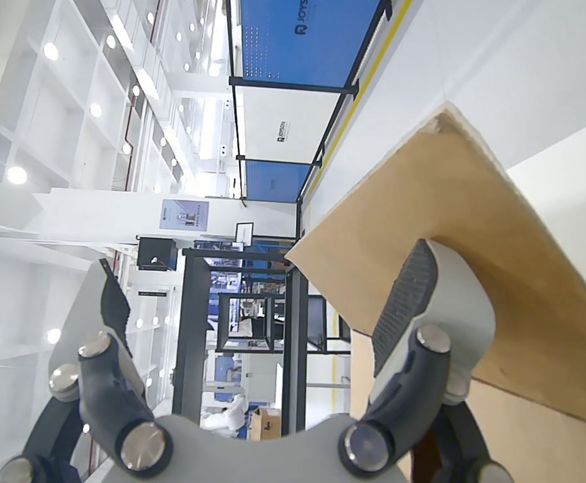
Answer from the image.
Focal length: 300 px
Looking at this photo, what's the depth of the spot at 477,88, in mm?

It's 1301 millimetres away.

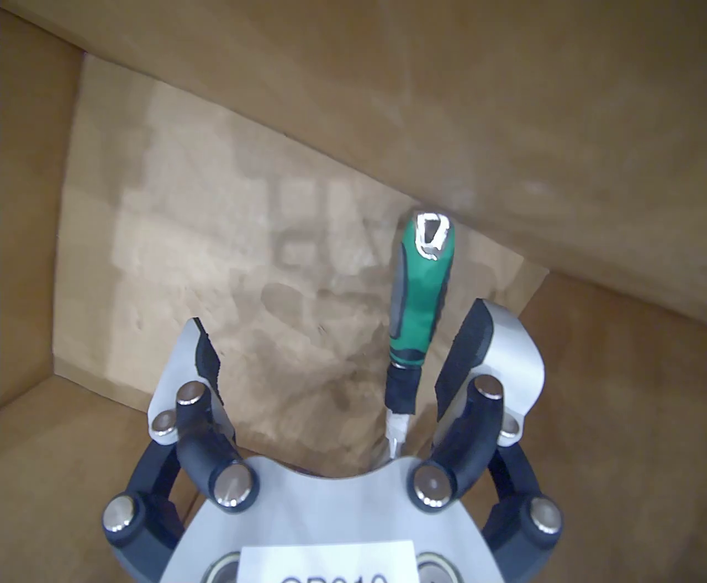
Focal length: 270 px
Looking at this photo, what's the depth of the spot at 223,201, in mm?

It's 174 millimetres away.

